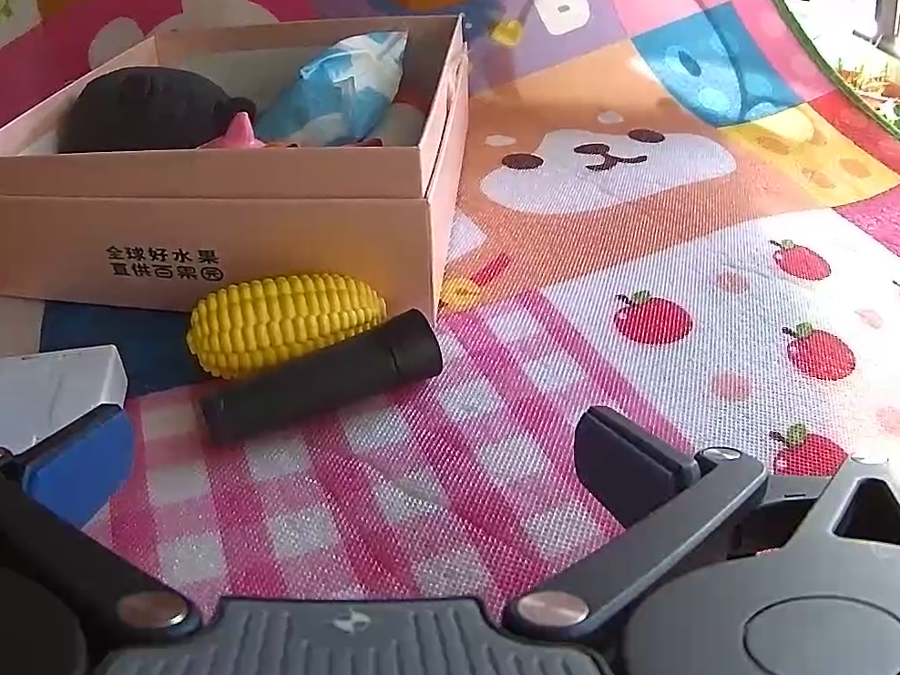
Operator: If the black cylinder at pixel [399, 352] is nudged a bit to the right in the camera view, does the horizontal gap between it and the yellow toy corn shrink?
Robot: No
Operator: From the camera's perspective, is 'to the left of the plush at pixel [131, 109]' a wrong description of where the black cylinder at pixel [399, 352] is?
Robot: Yes
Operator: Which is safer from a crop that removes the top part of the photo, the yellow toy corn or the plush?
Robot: The yellow toy corn
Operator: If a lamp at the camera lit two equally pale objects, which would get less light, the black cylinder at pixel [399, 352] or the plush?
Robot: The plush
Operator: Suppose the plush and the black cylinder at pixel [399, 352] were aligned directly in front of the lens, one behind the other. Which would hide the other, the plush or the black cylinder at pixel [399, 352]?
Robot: The black cylinder
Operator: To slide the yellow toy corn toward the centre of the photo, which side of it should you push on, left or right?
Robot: Left
